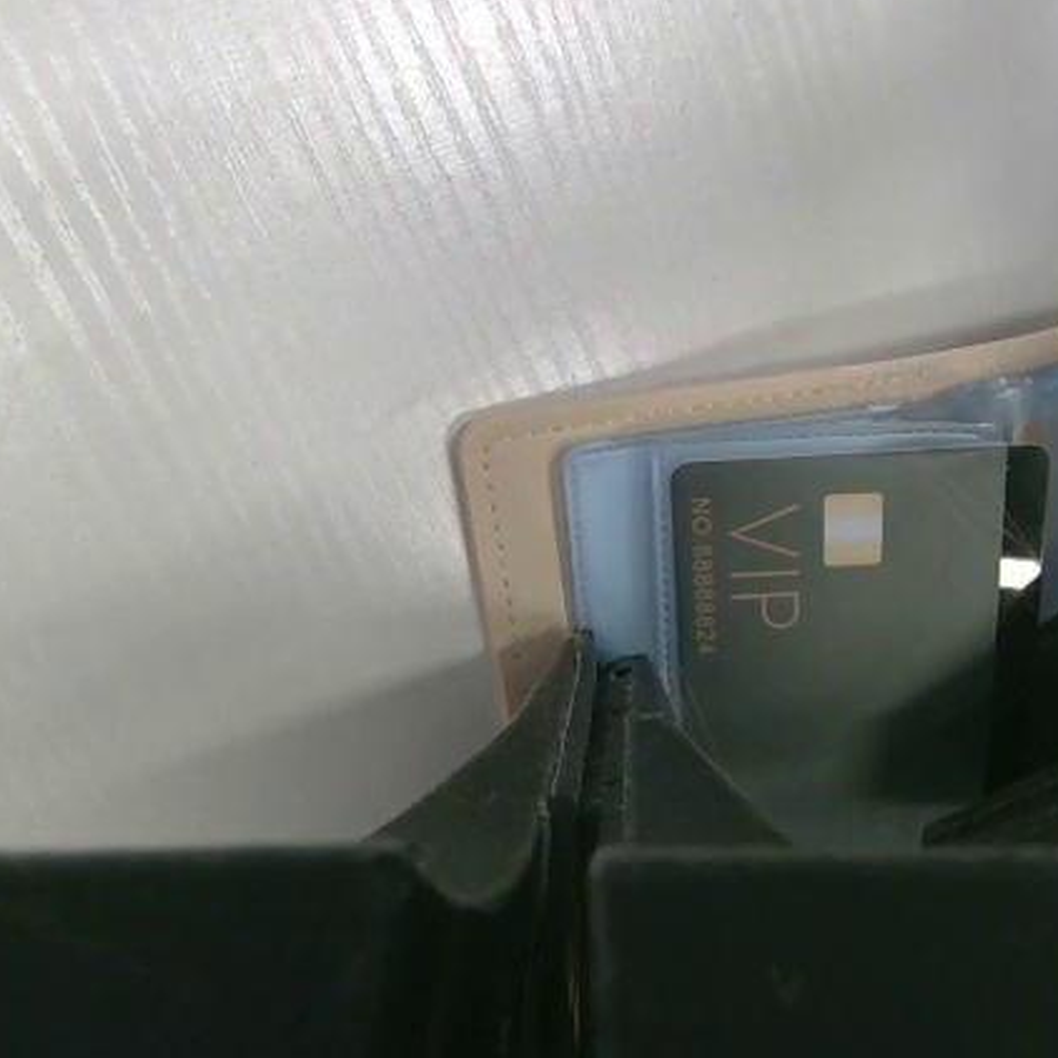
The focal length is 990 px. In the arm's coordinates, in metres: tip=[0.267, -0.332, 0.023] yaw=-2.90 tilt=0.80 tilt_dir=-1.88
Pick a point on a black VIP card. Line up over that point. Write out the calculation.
Black VIP card: at (843, 585)
Where the gripper would land: (596, 663)
Gap right in the image ≈ 0.028 m
Gap up in the image ≈ 0.016 m
Image right, in the arm's axes = (cos(yaw), sin(yaw)) = (cos(-2.90), sin(-2.90)) = (-0.971, -0.239)
Image up, in the arm's axes = (-sin(yaw), cos(yaw)) = (0.239, -0.971)
Move = gap right × image right + gap up × image up = 0.028 × (-0.971, -0.239) + 0.016 × (0.239, -0.971) = (-0.023, -0.022) m
New position = tip + move = (0.267, -0.332) + (-0.023, -0.022) = (0.244, -0.354) m
Distance to move = √((-0.023)² + (-0.022)²) = 0.032 m
Lined up already (within 0.02 m)? 0.032 ≥ 0.02, so no
